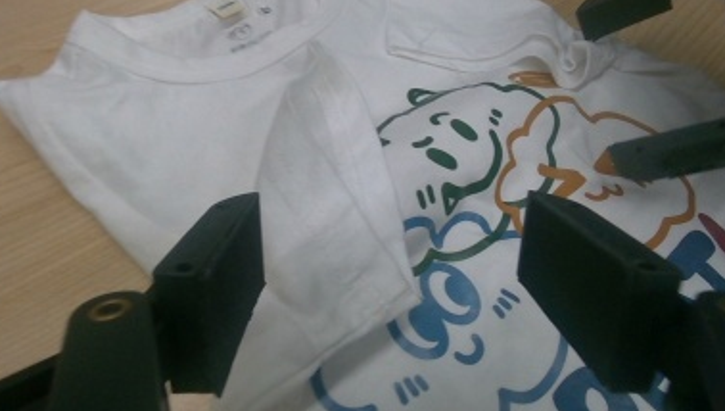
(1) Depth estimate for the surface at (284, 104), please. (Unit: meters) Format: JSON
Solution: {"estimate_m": 0.19}
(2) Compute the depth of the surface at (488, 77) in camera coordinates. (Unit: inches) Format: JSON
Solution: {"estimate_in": 9}
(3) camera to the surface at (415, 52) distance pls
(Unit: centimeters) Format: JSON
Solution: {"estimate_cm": 23}
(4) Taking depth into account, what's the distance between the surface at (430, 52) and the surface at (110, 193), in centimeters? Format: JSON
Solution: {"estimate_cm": 17}
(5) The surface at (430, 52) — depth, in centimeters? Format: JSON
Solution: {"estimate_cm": 23}
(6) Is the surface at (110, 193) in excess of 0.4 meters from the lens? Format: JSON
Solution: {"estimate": false}
